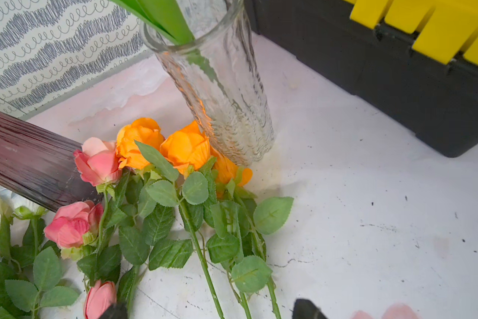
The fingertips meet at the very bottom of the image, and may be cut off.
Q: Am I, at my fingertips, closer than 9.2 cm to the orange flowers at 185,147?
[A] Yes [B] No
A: B
